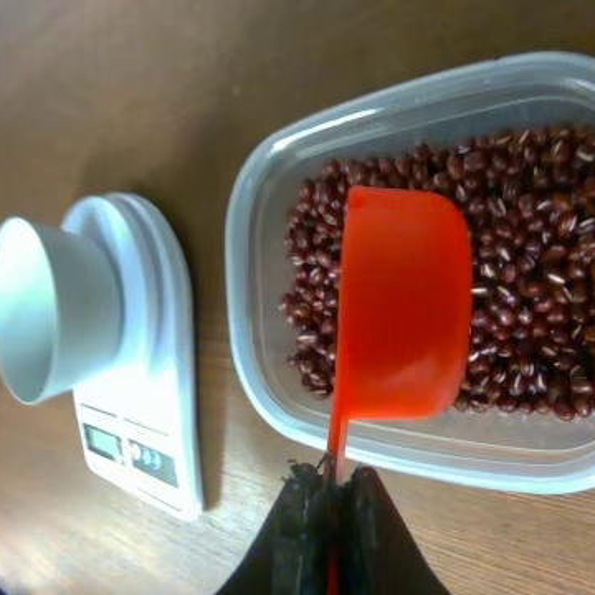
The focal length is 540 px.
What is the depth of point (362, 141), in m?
0.186
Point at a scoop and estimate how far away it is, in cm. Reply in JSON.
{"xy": [405, 296], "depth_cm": 10.2}
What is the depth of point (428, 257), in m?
0.106
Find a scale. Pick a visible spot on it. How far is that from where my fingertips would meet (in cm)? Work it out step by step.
Where the fingertips would meet: pixel (343, 493), depth ≈ 9.5 cm
Scale: pixel (134, 402), depth ≈ 37.6 cm
Forward = object depth − fingertip depth = 37.6 − 9.5 = 28.1 cm
Right of the fingertips ≈ -14.7 cm
Down from the fingertips ≈ 3.9 cm
Straight-line distance = √(forward² + right² + down²) = √(28.1² + (-14.7)² + 3.9²) = 32.0 cm
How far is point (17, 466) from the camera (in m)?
0.610
